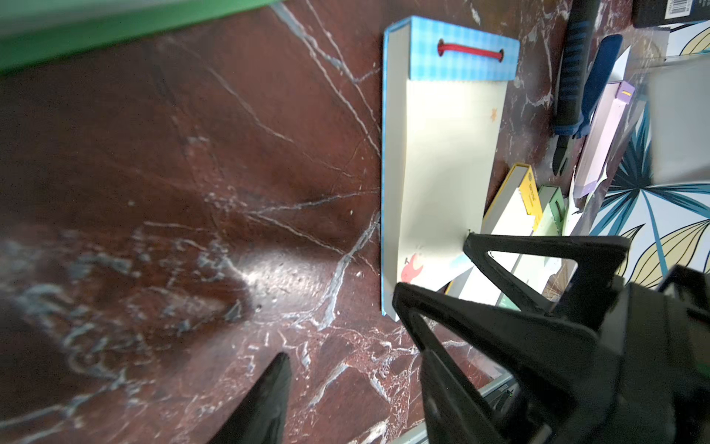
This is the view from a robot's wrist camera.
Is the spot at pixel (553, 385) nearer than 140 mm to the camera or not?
yes
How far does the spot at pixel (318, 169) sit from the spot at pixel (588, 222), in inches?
27.8 in
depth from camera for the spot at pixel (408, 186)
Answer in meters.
0.122 m
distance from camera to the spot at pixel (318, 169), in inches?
4.2 in
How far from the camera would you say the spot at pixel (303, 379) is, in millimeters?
138 mm
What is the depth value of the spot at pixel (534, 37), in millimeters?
186 mm
